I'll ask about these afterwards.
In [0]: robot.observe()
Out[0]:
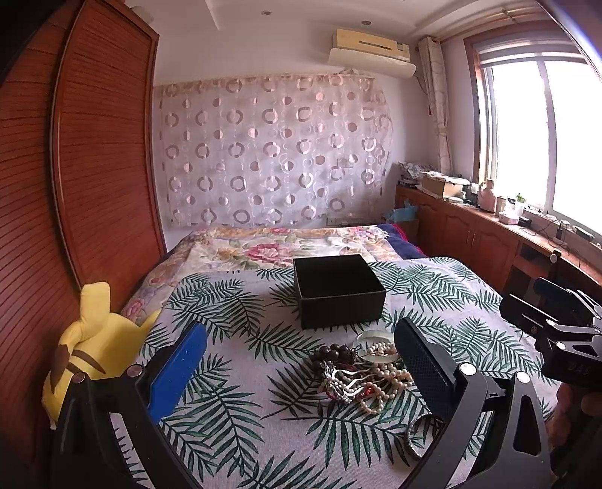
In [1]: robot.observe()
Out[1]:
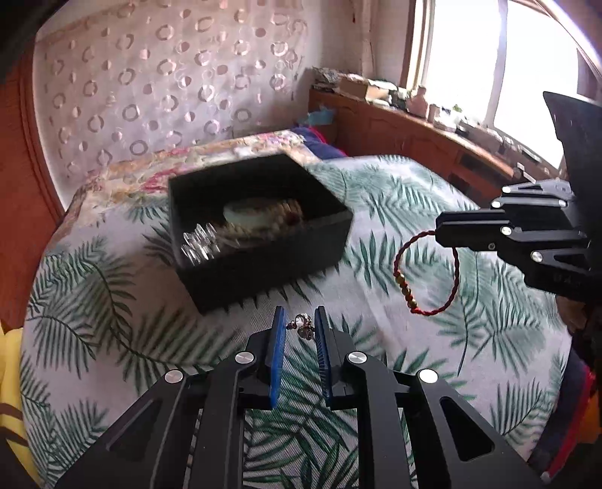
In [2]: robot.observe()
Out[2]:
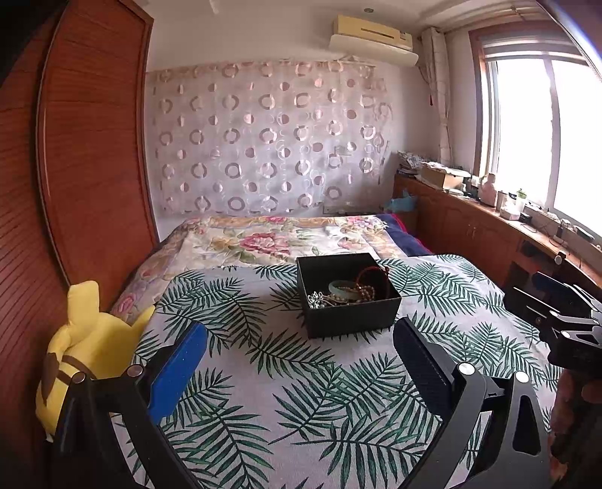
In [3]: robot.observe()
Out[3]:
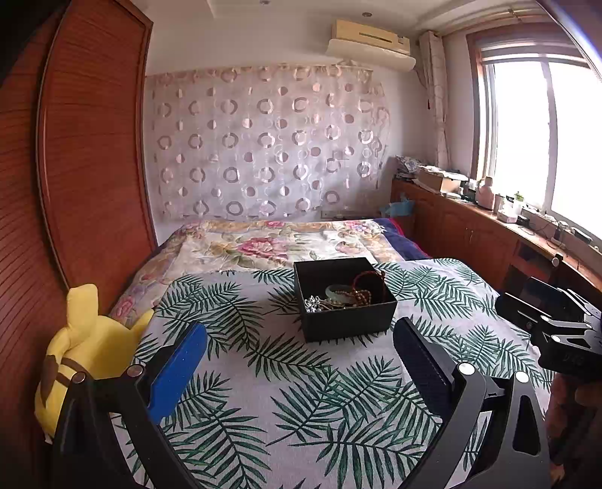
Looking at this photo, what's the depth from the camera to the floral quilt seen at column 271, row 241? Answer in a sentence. The depth is 1.32 meters.
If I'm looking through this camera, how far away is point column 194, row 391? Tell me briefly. Approximately 0.22 meters.
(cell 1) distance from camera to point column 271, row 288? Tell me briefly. About 0.18 meters from the camera.
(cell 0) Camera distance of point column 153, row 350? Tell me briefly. Around 0.28 meters.
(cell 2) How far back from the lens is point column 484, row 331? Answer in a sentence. I'd say 0.28 meters.
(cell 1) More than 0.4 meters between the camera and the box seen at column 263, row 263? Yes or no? No.
